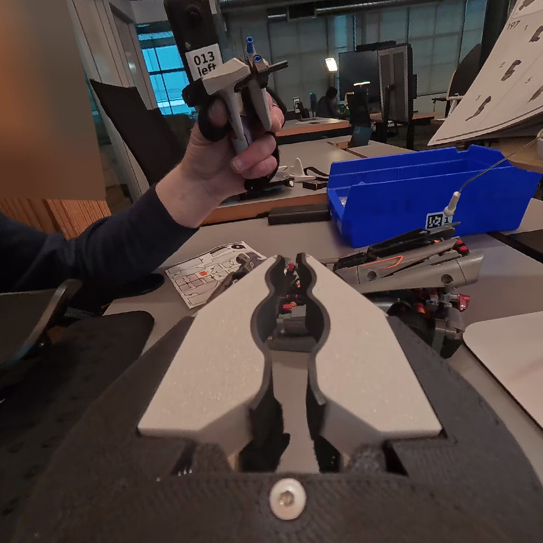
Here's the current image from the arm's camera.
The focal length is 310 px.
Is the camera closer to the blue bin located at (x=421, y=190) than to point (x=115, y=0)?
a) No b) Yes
b
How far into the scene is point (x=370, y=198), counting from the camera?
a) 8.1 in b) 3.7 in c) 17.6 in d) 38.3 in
c
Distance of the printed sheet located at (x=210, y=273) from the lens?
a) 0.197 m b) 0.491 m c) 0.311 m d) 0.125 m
b
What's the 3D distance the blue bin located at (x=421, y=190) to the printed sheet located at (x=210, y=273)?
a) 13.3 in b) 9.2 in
a
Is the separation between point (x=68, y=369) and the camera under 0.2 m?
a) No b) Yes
a
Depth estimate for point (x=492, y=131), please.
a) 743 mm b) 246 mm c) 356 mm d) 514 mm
b
